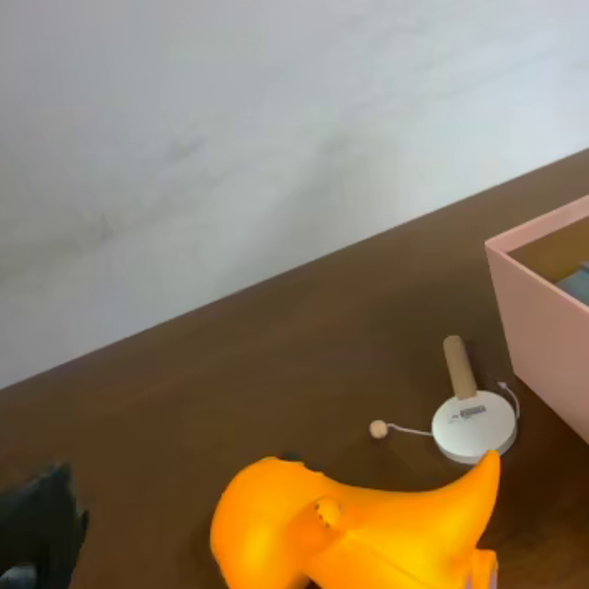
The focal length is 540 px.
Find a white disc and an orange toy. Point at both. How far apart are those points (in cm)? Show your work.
White disc: pixel (475, 421), depth ≈ 32.5 cm
Orange toy: pixel (364, 540), depth ≈ 21.9 cm
Gap across the image ≈ 7.5 cm
Depth gap = 32.5 − 21.9 = 10.6 cm
Distance = √(gap across the image² + depth gap²) = √(7.5² + 10.6²) = 13.0 cm
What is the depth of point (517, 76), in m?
0.591
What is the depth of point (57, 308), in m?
0.604
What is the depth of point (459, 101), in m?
0.590
